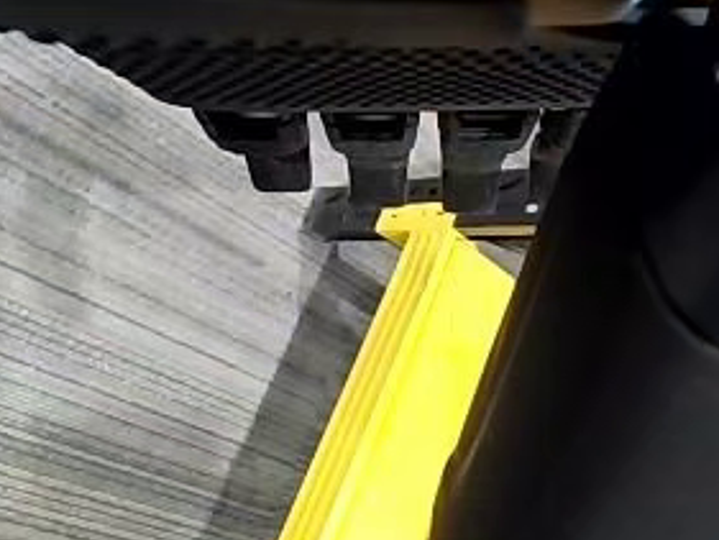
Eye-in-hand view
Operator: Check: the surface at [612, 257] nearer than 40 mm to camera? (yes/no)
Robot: No
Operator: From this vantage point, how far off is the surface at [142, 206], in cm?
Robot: Approx. 65.2 cm
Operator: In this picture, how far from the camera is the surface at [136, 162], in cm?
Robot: Approx. 64.6 cm
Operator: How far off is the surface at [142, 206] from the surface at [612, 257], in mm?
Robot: Approx. 623 mm
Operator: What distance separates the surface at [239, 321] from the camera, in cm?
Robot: Approx. 71.1 cm
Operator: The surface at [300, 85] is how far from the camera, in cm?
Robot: Approx. 9.7 cm
